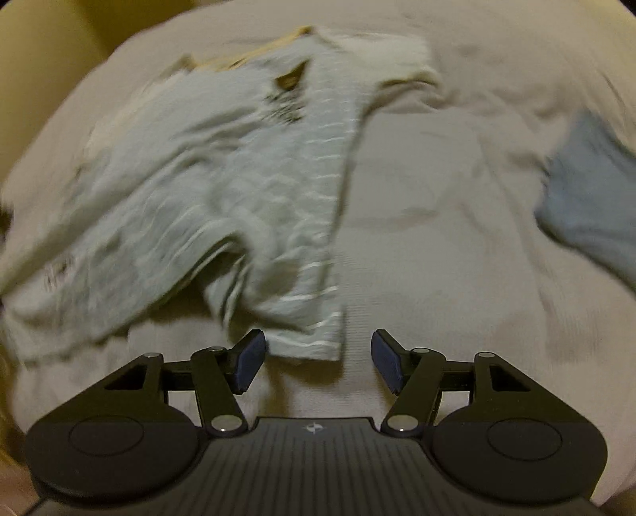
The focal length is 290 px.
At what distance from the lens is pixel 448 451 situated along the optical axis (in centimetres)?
4.6

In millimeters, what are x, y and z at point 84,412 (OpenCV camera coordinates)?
(-54, 33, 49)

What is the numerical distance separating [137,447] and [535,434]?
0.273 feet

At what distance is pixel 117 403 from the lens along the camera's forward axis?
5.6 centimetres

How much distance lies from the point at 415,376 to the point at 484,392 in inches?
0.83

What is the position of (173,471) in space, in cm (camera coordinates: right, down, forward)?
(-2.5, 3.6, 4.0)

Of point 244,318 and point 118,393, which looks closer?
point 118,393

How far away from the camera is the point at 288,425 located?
0.06 metres

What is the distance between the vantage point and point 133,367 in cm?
7.8

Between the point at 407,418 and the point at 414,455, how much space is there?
0.01m

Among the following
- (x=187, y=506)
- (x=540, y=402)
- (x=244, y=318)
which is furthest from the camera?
(x=244, y=318)

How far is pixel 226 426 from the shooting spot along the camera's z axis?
0.182 feet

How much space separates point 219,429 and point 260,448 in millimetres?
11

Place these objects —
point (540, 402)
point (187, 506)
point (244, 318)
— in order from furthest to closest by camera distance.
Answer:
point (244, 318) > point (540, 402) > point (187, 506)

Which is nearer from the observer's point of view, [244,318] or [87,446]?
[87,446]

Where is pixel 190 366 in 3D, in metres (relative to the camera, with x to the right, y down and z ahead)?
(-0.039, 0.030, 0.086)

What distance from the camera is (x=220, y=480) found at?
4.1 centimetres

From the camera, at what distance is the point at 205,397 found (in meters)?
0.07

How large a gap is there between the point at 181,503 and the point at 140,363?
0.192ft

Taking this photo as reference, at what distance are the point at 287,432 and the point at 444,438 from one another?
0.03 m

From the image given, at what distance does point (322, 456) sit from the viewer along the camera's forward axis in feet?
0.16

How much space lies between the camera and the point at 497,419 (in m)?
0.05
